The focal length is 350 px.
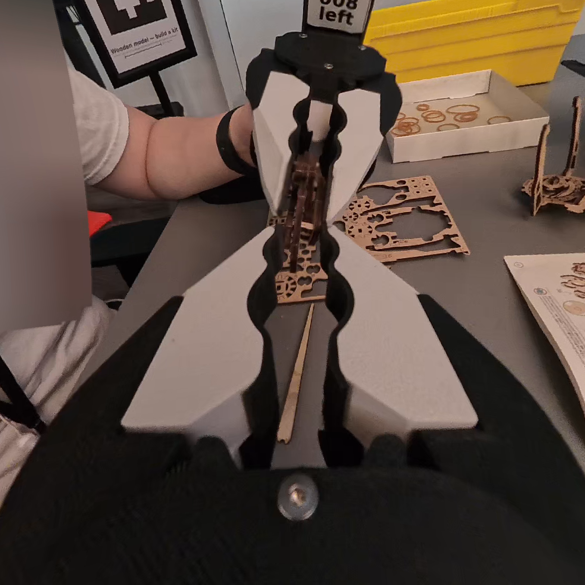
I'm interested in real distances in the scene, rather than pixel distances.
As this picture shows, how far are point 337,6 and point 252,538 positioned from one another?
0.262 m

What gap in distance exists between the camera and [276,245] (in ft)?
0.407

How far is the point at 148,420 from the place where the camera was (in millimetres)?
68

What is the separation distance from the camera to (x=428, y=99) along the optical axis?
0.503 m

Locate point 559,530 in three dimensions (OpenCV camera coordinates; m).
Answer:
(0.039, 0.033, 0.053)

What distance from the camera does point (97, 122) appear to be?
355 mm

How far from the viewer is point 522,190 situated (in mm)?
311

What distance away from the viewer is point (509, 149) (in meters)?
0.378

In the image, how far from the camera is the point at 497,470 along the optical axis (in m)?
0.060

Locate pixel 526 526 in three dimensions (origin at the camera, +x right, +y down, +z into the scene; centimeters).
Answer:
(3.2, 3.1, 5.0)

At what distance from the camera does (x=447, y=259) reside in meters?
0.288

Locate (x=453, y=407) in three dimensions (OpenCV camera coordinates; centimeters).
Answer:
(3.1, 2.1, 6.8)

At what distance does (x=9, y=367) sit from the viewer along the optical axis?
11.35 inches
